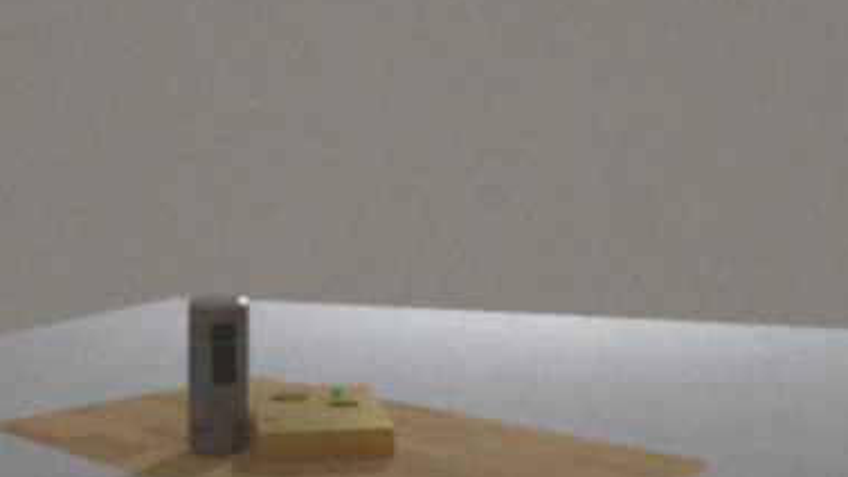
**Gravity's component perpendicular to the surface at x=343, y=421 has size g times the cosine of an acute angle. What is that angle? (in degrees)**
2

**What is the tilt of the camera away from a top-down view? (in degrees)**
86

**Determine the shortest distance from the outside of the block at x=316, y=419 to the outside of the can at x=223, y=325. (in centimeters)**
0.6

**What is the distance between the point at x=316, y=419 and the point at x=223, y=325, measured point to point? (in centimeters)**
11.8

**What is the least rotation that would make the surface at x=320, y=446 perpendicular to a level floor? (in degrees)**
0

